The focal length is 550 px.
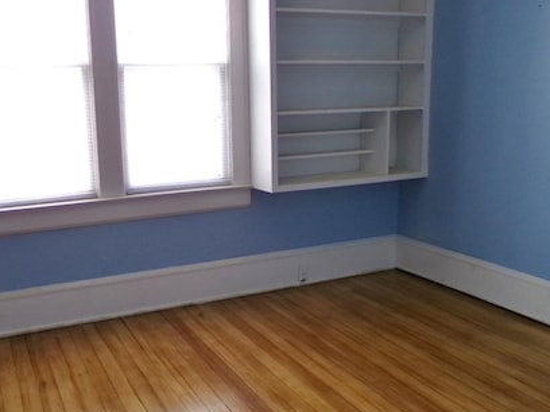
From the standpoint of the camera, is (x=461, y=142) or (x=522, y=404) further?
(x=461, y=142)

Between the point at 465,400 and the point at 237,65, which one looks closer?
the point at 465,400

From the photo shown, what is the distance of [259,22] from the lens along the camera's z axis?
3.47m

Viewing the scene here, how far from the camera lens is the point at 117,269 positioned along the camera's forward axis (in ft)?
11.4

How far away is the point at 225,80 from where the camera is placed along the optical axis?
11.9 ft

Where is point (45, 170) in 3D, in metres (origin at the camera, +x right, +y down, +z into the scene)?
(-1.35, -0.21, 3.15)

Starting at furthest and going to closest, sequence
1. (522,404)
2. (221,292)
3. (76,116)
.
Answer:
(221,292)
(76,116)
(522,404)

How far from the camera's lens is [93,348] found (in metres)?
3.03

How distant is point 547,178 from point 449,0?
136 cm

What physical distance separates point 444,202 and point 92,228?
95.6 inches

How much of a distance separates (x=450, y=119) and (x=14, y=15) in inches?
112

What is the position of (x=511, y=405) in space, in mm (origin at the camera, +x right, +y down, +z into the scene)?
(1037, 884, 2538)

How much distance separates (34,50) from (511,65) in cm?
279

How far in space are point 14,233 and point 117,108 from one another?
37.8 inches

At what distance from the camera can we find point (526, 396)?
2617 millimetres

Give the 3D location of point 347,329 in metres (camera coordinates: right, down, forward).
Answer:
(0.42, 0.74, 3.34)

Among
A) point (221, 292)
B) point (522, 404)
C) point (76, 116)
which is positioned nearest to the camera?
point (522, 404)

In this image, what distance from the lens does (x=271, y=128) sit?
351cm

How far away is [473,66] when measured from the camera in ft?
12.1

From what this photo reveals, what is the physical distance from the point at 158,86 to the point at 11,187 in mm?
1070

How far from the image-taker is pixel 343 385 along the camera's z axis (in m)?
2.69

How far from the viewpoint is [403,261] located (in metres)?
4.44
